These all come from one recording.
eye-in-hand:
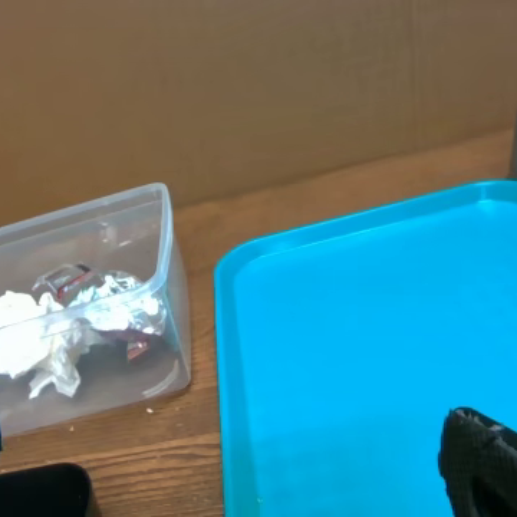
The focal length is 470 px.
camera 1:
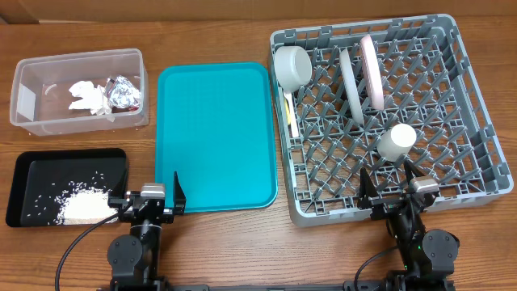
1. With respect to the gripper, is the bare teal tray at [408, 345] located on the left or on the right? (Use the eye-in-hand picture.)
right
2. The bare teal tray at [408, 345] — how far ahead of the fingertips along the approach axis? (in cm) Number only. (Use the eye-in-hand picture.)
18.8
